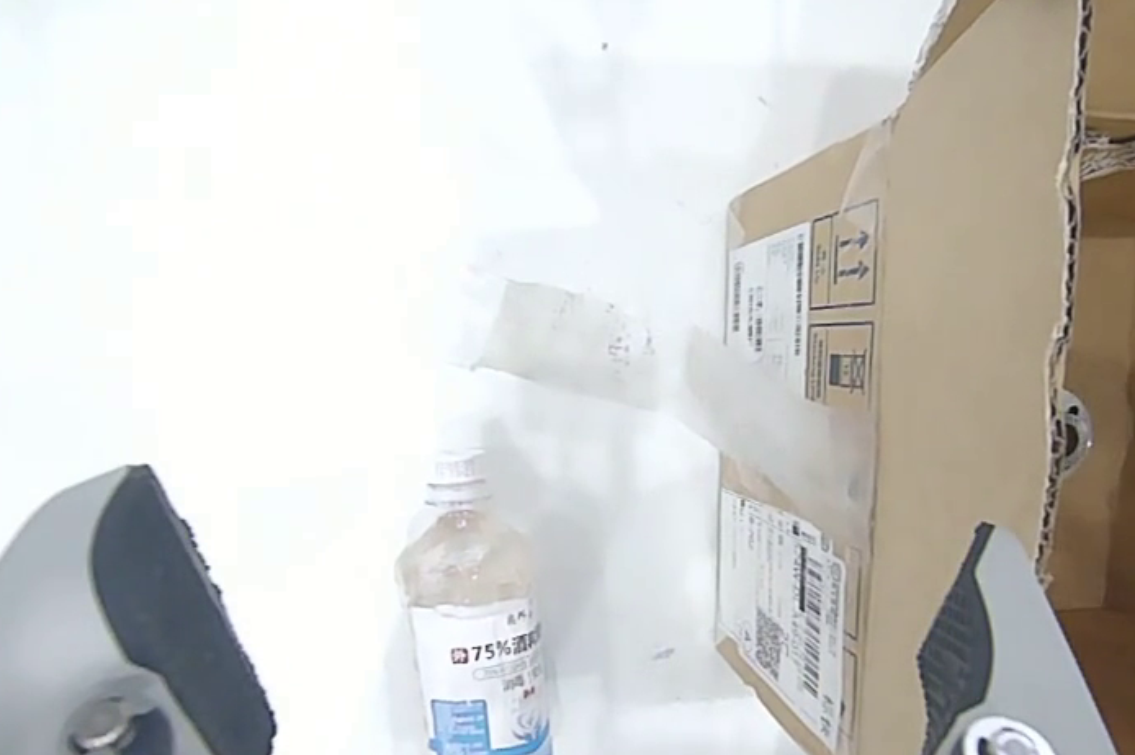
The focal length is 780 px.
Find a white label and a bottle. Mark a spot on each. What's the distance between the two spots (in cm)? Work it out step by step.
White label: pixel (476, 657), depth ≈ 35.1 cm
Bottle: pixel (462, 574), depth ≈ 35.1 cm
Gap across the image ≈ 3.8 cm
Depth gap = 35.1 − 35.1 = 0.0 cm
Distance = √(gap across the image² + depth gap²) = √(3.8² + 0.0²) = 3.8 cm
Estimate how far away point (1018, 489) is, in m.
0.151
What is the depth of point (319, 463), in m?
0.383
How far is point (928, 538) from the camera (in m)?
0.185
